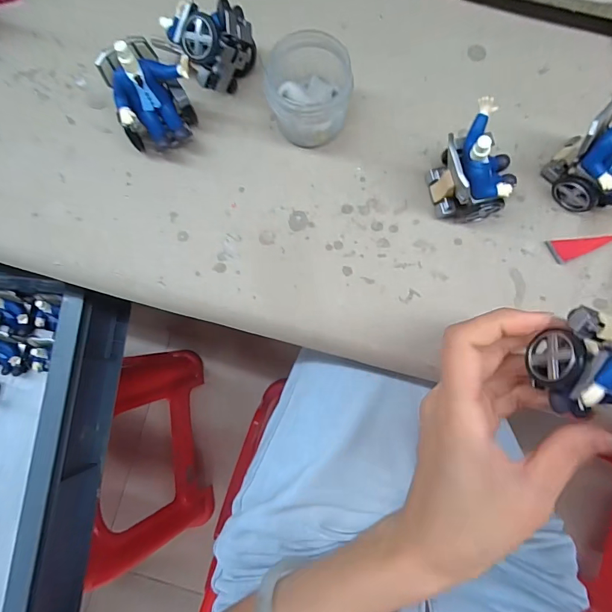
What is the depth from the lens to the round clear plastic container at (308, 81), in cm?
27.0
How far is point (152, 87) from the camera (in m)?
0.24
